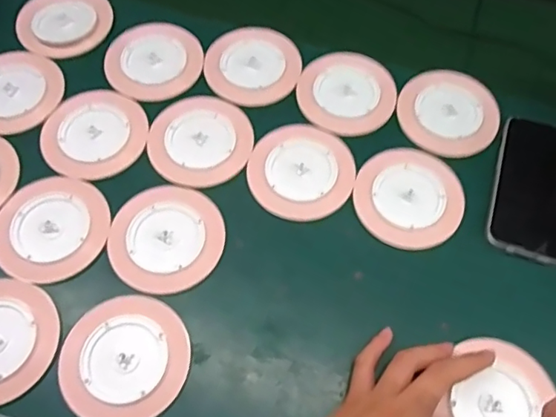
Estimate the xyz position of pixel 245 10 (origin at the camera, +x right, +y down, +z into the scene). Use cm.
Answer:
(-3.9, -23.9, 64.7)

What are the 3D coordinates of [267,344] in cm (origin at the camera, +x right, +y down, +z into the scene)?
(-0.8, 11.3, 44.3)

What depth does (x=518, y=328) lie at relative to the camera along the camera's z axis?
440 mm

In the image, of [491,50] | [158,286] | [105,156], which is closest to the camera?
[158,286]

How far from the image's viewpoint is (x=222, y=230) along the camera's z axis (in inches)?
19.09

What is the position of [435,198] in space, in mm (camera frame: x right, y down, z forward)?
(147, -9, 493)

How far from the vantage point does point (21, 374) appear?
429 millimetres

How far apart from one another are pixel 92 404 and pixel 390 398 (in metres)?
0.23

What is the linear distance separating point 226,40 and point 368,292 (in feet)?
1.03

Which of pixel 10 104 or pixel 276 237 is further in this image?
pixel 10 104

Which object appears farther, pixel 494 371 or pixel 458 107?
pixel 458 107

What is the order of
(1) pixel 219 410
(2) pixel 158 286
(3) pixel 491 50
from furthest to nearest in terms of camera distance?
(3) pixel 491 50
(2) pixel 158 286
(1) pixel 219 410

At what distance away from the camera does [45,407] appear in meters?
0.42

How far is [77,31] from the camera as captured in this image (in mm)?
587

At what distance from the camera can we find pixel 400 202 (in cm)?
49.3

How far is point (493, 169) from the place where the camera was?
0.51 metres

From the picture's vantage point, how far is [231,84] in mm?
557

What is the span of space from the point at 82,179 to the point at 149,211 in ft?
0.25

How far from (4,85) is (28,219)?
16.0 centimetres

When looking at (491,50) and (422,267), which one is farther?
(491,50)

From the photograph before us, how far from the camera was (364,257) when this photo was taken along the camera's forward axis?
0.48 m

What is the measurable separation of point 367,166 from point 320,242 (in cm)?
8.9

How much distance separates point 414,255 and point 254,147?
18.3 cm
